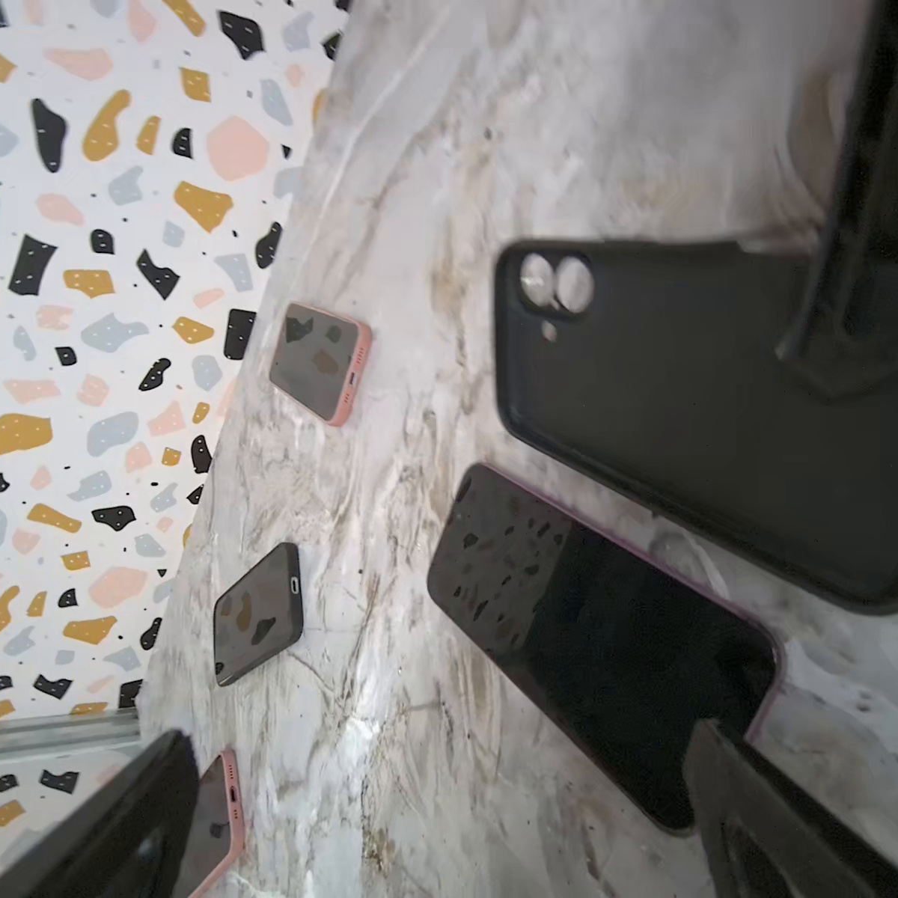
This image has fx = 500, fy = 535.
Input: Straight-line distance, gripper fingertips to the glossy black phone @ [257, 609]? Measure in inches.
Output: 13.9 inches
Input: Camera view: the black phone case @ [655, 394] left or right of the gripper?
Output: Right
Input: Does the TCP fall short of the black phone case @ [655, 394] after 4.9 inches along its heading?
Output: No
